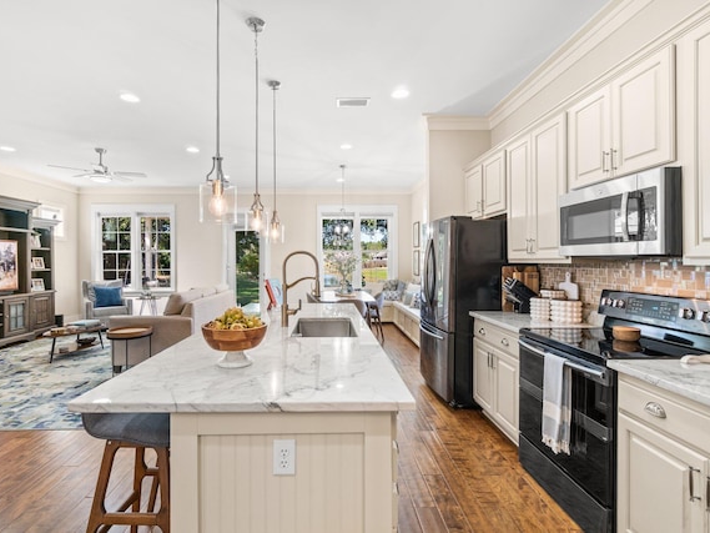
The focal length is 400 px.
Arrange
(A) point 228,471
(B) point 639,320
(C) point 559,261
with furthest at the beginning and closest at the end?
(C) point 559,261 > (B) point 639,320 > (A) point 228,471

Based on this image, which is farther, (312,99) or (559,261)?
(312,99)

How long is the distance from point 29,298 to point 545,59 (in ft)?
24.7

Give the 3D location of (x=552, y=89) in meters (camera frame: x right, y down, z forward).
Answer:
(1.59, -1.44, 3.28)

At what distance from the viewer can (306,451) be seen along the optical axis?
4.22 feet

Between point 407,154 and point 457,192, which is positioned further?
point 407,154

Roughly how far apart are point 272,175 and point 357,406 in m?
6.05

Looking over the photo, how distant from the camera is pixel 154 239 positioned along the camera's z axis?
7838 mm

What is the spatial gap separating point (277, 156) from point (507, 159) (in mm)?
3374

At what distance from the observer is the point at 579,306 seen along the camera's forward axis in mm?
2808

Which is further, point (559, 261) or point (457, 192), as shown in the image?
point (457, 192)

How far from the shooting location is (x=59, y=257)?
23.6ft

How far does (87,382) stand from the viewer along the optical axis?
4.08 metres

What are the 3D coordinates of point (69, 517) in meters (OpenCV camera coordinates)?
(-1.47, 1.29, 1.98)

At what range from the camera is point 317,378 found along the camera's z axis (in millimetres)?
1493

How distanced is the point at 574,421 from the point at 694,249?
0.94 meters

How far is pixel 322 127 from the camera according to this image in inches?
178

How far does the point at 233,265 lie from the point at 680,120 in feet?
24.4

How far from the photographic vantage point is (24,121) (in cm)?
419

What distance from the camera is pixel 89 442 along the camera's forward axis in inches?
110

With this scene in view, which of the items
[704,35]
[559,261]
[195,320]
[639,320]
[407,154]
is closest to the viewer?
[704,35]

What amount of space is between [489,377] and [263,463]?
227 cm

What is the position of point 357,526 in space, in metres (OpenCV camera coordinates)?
(0.01, 0.85, 1.29)
